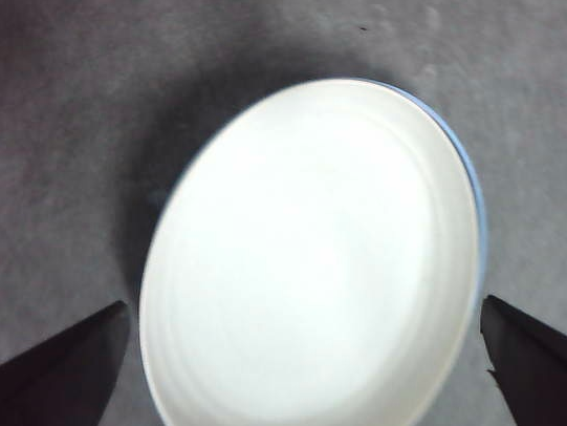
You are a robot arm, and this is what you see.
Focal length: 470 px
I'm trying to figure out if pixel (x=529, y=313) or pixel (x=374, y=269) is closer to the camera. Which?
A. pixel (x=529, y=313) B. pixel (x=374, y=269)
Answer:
B.
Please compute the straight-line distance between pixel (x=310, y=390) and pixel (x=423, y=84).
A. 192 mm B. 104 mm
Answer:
A.
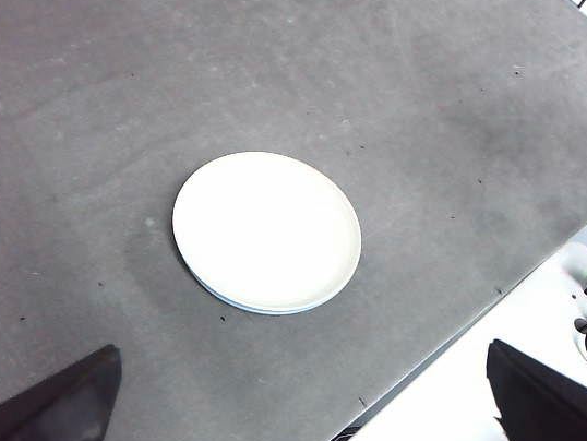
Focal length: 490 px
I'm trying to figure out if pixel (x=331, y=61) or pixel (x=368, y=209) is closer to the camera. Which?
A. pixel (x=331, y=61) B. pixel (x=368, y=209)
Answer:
B.
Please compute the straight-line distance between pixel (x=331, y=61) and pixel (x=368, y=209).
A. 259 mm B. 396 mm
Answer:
A.
